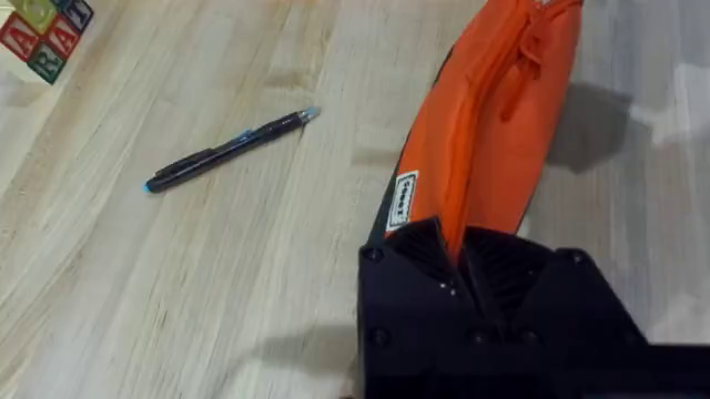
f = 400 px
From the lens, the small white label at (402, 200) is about 23.3 centimetres away.
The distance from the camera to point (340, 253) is 27.9 centimetres.
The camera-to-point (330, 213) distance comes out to 29.1 centimetres.
